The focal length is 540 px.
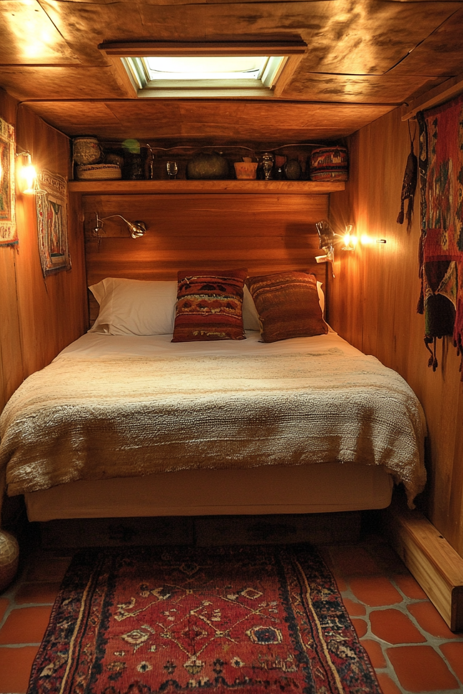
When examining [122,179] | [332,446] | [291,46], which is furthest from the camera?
[122,179]

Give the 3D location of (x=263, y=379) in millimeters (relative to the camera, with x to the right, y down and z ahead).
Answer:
(141, 141, 2411)

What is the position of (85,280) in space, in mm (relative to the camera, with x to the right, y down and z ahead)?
(-1074, -493, 3950)

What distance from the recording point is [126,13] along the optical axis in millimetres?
1598

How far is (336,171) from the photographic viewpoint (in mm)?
3571

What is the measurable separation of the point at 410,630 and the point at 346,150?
283 centimetres

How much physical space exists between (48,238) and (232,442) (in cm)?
165

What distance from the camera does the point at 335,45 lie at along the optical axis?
1894 millimetres

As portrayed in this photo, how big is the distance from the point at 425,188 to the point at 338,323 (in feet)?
5.42

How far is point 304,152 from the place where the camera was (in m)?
3.90

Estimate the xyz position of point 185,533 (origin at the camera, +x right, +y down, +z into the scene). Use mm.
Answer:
(-201, 802, 2350)

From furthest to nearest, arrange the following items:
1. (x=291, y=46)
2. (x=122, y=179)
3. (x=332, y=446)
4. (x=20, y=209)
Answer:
1. (x=122, y=179)
2. (x=20, y=209)
3. (x=332, y=446)
4. (x=291, y=46)

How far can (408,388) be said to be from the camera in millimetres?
2380

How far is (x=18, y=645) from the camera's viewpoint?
5.86ft

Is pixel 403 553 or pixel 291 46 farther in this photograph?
pixel 403 553

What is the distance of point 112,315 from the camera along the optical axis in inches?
143

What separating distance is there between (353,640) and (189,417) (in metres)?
0.94

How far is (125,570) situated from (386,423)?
47.7 inches

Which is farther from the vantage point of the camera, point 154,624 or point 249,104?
point 249,104

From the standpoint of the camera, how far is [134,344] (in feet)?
10.6

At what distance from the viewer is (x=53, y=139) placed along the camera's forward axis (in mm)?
3198

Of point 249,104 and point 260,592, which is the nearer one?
point 260,592

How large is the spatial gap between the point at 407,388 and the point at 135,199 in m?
2.47
